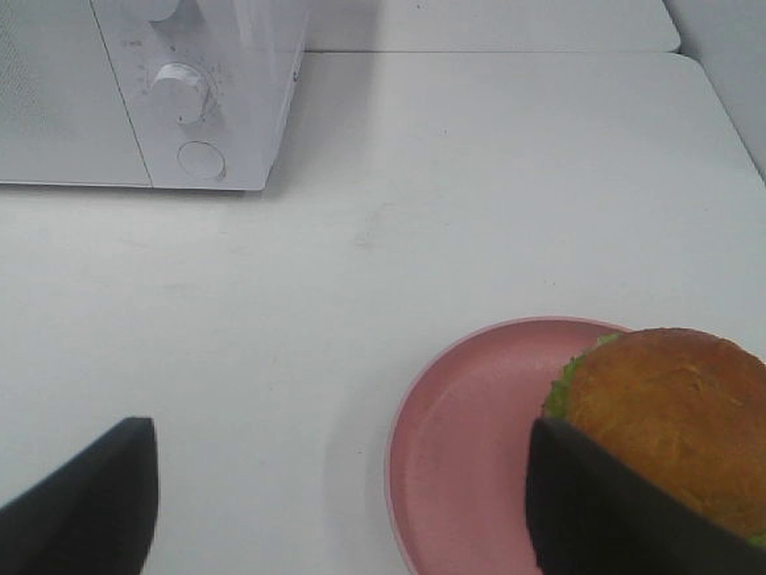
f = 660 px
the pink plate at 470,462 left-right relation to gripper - right
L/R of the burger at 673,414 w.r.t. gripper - right
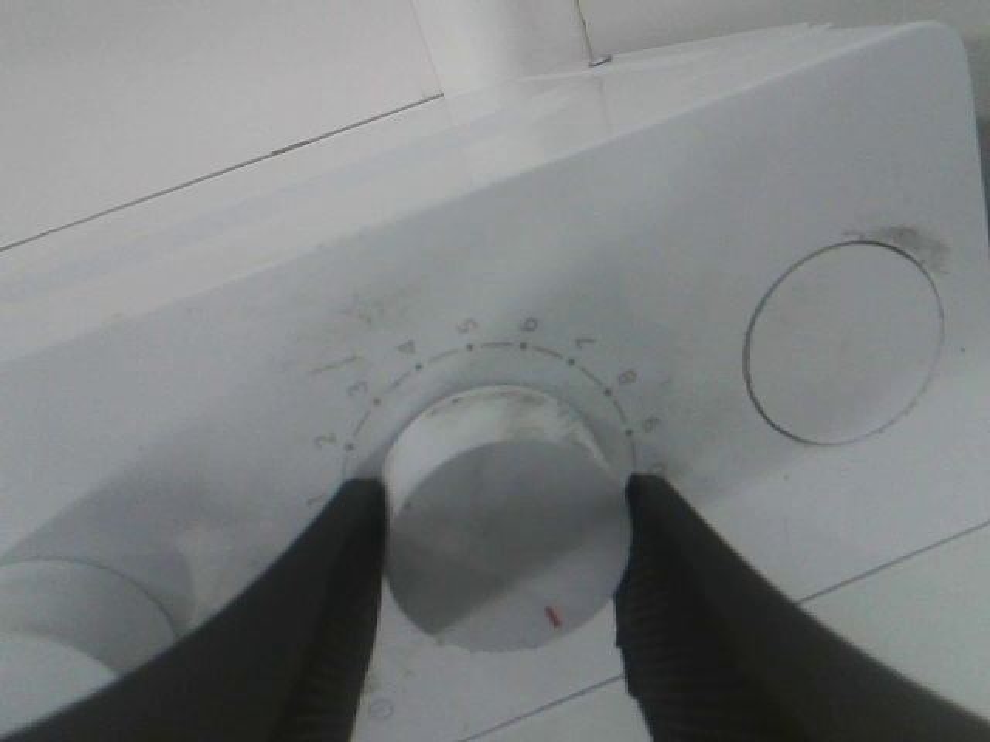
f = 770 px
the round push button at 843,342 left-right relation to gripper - right
